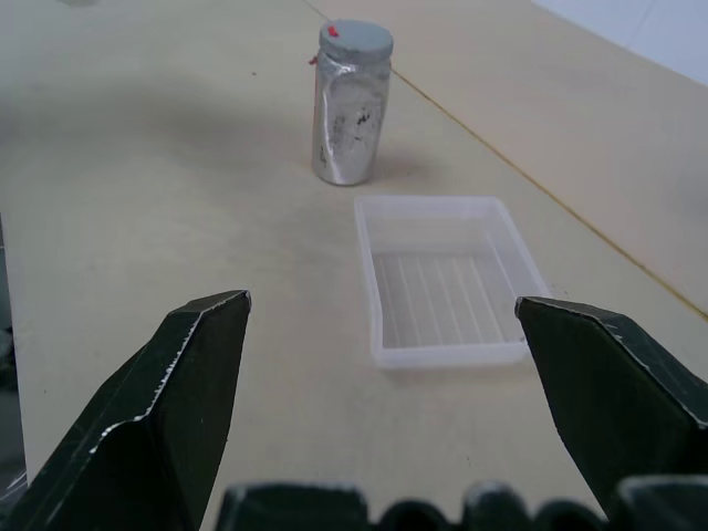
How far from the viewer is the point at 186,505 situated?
2.59 inches

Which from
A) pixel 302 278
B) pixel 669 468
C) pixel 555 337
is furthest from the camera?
pixel 302 278

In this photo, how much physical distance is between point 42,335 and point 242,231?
0.439 feet

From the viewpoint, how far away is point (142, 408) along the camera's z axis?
5.8 centimetres

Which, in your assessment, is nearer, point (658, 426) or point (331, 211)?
point (658, 426)

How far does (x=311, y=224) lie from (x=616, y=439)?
271mm

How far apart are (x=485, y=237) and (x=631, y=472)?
257 mm

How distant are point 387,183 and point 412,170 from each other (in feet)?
0.098

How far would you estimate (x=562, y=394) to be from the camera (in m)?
0.084

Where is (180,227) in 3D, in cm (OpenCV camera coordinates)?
(-11.7, -2.7, 30.6)

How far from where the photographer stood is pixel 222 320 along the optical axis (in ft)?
0.273

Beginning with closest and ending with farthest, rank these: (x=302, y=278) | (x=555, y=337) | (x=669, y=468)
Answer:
(x=669, y=468) → (x=555, y=337) → (x=302, y=278)

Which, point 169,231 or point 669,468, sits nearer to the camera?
point 669,468

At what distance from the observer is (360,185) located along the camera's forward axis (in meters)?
0.353

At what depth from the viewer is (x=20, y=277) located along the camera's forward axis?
26.6 centimetres

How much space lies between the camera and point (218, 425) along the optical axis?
8.0cm

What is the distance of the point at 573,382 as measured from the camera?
8.0 cm

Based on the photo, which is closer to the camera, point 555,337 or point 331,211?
point 555,337

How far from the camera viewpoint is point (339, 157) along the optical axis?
1.070ft

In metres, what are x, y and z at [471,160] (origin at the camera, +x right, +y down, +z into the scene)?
(0.112, -0.095, 0.395)

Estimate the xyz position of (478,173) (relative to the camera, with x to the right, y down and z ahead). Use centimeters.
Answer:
(11.5, -8.1, 38.4)
